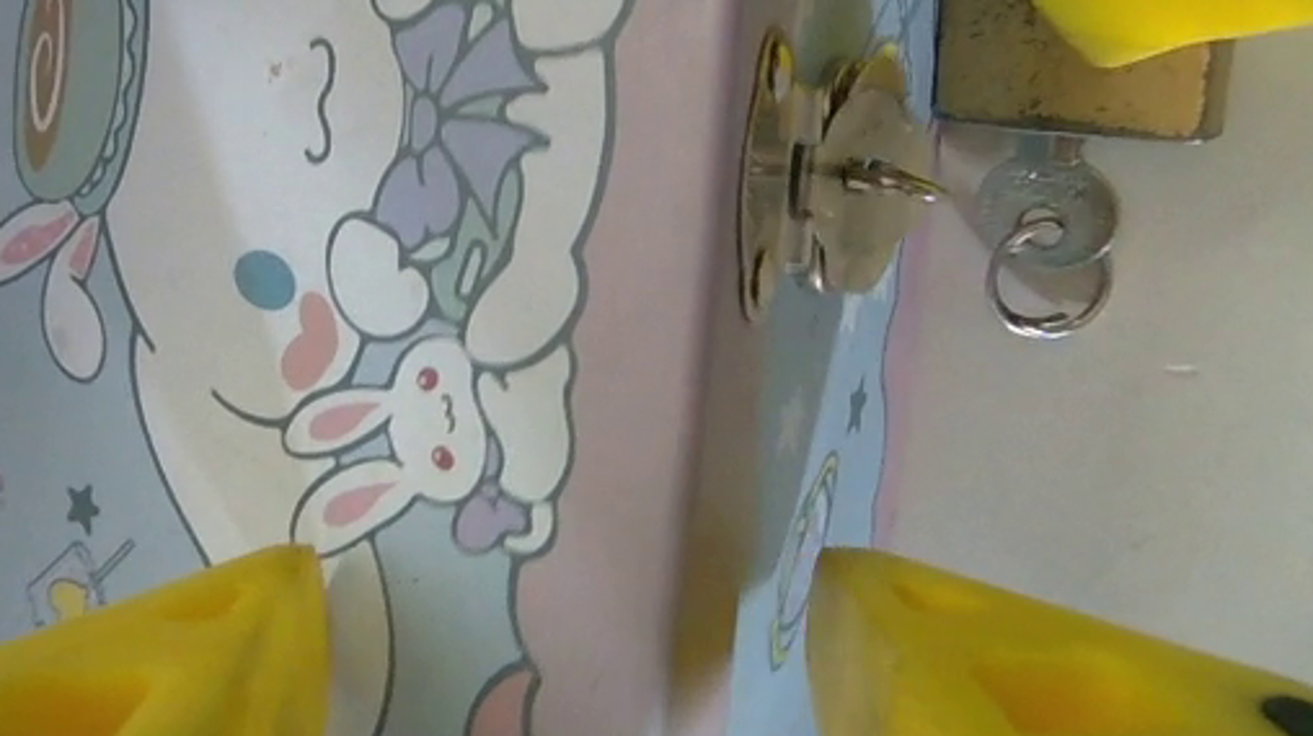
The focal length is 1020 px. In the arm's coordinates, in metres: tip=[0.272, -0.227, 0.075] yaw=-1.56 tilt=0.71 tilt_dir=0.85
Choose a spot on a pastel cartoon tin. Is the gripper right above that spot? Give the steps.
Pastel cartoon tin: pixel (321, 99)
Spot straight below the gripper: (571, 603)
Offset right in the picture ≈ -0.018 m
Offset up in the picture ≈ 0.046 m
Picture right, in the arm's axes = (cos(yaw), sin(yaw)) = (cos(-1.56), sin(-1.56)) = (0.011, -1.000)
Picture up, in the arm's axes = (-sin(yaw), cos(yaw)) = (1.000, 0.011)
Move = offset right · picture right + offset up · picture up = -0.018 · (0.011, -1.000) + 0.046 · (1.000, 0.011) = (0.046, 0.019) m
Goal = tip + move = (0.272, -0.227) + (0.046, 0.019) = (0.318, -0.208) m
Length of the move = √(0.046² + 0.019²) = 0.050 m
Lined up (within 0.02 m)? 0.050 ≥ 0.02, so no
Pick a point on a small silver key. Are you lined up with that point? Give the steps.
Small silver key: pixel (1050, 207)
Spot straight below the gripper: (571, 603)
Offset right in the picture ≈ 0.032 m
Offset up in the picture ≈ 0.037 m
Picture right, in the arm's axes = (cos(yaw), sin(yaw)) = (cos(-1.56), sin(-1.56)) = (0.011, -1.000)
Picture up, in the arm's axes = (-sin(yaw), cos(yaw)) = (1.000, 0.011)
Move = offset right · picture right + offset up · picture up = 0.032 · (0.011, -1.000) + 0.037 · (1.000, 0.011) = (0.037, -0.032) m
Goal = tip + move = (0.272, -0.227) + (0.037, -0.032) = (0.309, -0.259) m
Length of the move = √(0.037² + (-0.032)²) = 0.049 m
Lined up (within 0.02 m)? 0.049 ≥ 0.02, so no
